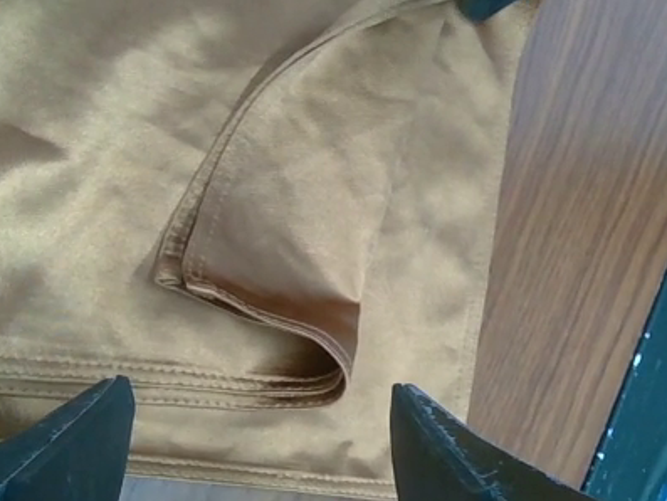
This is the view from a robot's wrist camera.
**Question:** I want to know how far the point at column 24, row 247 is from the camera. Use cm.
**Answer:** The depth is 19.2 cm.

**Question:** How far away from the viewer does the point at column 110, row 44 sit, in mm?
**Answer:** About 211 mm.

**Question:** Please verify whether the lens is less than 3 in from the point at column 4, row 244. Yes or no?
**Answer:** No

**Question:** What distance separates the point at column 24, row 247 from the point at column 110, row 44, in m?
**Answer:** Around 0.072 m.

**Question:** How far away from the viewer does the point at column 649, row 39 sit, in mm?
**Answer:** Its depth is about 379 mm.

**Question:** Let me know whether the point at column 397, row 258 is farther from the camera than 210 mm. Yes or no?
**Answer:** Yes

